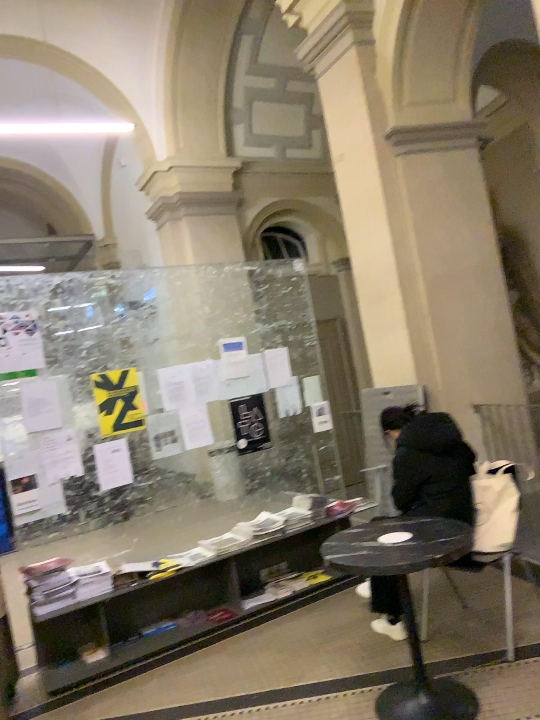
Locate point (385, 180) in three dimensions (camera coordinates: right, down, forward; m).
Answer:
(0.91, -1.35, 4.68)

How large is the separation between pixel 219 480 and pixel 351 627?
1.38 metres

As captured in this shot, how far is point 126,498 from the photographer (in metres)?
3.94

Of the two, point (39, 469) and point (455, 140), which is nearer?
point (39, 469)

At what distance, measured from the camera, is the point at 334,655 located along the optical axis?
10.00ft

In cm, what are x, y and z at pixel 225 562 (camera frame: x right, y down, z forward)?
(-30, 143, 405)

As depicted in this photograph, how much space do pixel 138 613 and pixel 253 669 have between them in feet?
3.62

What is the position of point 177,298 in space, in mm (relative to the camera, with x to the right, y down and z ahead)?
(-650, -384, 4246)

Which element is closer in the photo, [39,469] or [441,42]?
[39,469]

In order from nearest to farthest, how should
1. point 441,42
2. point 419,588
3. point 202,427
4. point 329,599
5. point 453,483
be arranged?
1. point 453,483
2. point 419,588
3. point 329,599
4. point 202,427
5. point 441,42

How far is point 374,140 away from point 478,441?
8.17 feet

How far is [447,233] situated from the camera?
4.75 m

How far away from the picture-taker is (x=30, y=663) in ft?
11.3

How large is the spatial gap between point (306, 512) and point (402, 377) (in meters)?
1.33

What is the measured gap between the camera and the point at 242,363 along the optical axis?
4.43 m

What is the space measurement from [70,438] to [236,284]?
5.34 feet

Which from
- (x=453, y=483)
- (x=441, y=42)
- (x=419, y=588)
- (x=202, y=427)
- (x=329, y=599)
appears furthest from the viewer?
(x=441, y=42)

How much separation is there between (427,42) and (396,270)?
1763mm

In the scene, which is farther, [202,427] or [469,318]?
[469,318]

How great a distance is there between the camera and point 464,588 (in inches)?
140

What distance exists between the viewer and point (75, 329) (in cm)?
388

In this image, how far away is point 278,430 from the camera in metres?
4.55

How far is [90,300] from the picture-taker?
3.95 m
